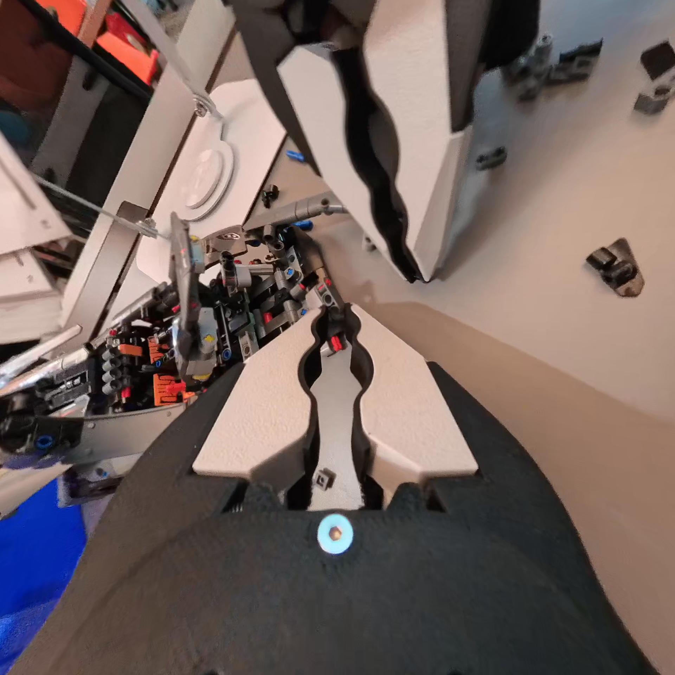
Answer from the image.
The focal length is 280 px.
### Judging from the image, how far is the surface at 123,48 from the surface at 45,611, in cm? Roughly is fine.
366cm

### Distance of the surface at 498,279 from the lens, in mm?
138mm

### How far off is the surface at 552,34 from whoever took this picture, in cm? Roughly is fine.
15cm

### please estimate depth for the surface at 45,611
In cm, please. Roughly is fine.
22cm

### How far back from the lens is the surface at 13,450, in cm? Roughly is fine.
12cm

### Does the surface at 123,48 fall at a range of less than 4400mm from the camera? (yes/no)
yes

